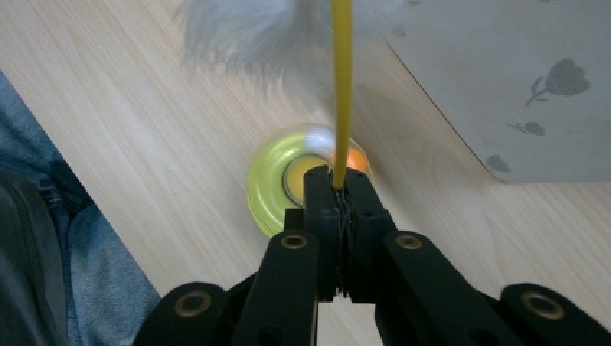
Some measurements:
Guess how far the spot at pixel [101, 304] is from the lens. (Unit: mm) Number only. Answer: 271
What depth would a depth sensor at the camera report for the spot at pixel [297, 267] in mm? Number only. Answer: 65
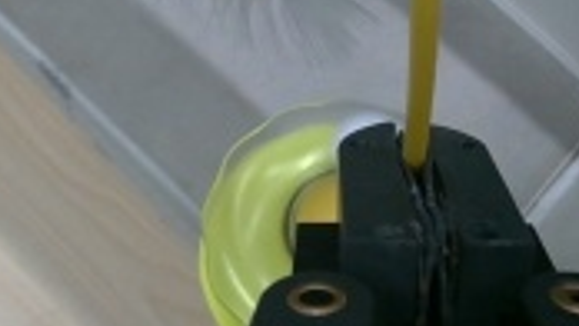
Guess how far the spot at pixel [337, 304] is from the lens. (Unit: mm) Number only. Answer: 74
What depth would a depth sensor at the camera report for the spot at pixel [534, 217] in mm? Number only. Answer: 472
